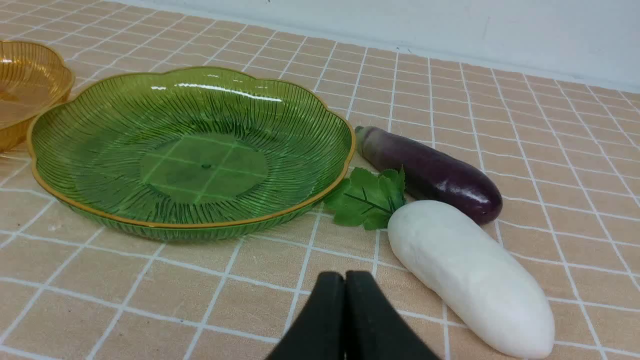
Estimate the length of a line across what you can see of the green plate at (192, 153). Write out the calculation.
Real size ≈ 23.6 cm
Opposite edges: (33, 164), (354, 144)
Size in pixels = √((354 - 33)² + (164 - 144)²) = 322 px
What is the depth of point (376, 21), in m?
0.719
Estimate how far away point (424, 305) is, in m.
0.298
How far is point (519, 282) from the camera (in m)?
0.267
